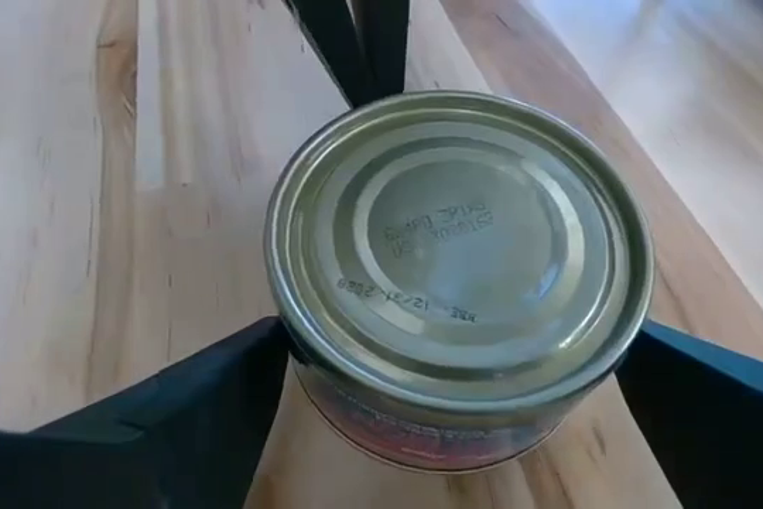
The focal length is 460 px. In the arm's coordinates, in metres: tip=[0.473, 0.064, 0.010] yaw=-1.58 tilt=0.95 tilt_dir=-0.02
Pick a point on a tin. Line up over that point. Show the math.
Tin: pixel (461, 256)
Going straight down, the gripper lands at: (453, 332)
Offset right in the picture ≈ -0.002 m
Offset up in the picture ≈ 0.003 m
Picture right, in the arm's axes = (cos(yaw), sin(yaw)) = (cos(-1.58), sin(-1.58)) = (-0.009, -1.000)
Picture up, in the arm's axes = (-sin(yaw), cos(yaw)) = (1.000, -0.009)
Move = offset right · picture right + offset up · picture up = -0.002 · (-0.009, -1.000) + 0.003 · (1.000, -0.009) = (0.003, 0.002) m
Goal = tip + move = (0.473, 0.064) + (0.003, 0.002) = (0.476, 0.066) m
Length of the move = √(0.003² + 0.002²) = 0.004 m
Lined up already (within 0.02 m)? 0.004 < 0.02, so yes
